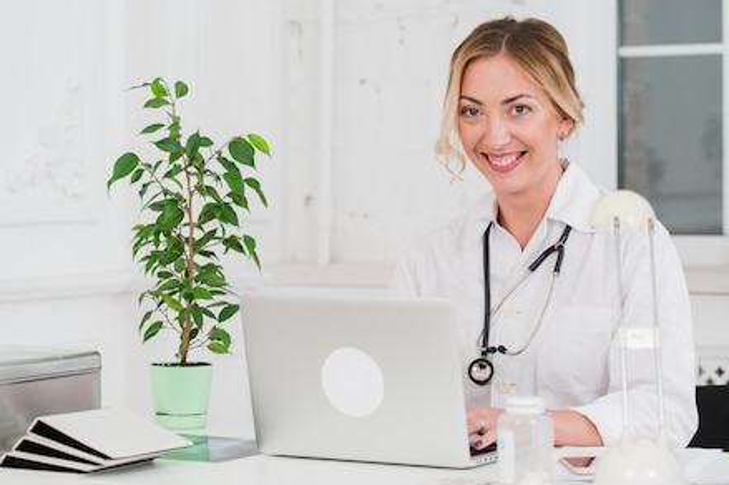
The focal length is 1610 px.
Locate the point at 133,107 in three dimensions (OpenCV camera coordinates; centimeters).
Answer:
(-52, -30, 360)

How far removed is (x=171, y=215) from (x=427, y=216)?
3.90 ft

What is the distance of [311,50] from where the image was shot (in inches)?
160

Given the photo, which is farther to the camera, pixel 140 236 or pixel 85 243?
pixel 85 243

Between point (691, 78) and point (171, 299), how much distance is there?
158 cm

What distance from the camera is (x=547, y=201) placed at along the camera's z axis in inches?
106

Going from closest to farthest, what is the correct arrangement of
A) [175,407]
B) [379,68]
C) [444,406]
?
[444,406] < [175,407] < [379,68]

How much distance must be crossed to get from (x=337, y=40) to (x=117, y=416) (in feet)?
6.14

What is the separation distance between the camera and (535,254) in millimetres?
2647

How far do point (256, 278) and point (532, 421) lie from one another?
6.50 feet

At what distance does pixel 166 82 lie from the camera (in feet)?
12.1

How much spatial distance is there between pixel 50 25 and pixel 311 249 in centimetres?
98

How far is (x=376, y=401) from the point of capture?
2.18 metres

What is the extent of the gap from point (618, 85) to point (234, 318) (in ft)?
3.52

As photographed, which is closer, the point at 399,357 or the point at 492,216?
the point at 399,357

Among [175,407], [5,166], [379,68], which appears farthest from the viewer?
[379,68]

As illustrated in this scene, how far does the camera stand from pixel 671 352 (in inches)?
94.3

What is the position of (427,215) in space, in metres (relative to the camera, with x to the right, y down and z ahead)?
(0.15, -0.07, 3.93)

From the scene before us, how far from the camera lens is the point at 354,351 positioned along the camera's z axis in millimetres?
2171

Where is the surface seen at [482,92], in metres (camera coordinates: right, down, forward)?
(0.20, -0.25, 2.67)

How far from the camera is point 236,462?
2283 millimetres

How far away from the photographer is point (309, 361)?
2212mm

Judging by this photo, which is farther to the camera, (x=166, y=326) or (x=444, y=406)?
(x=166, y=326)
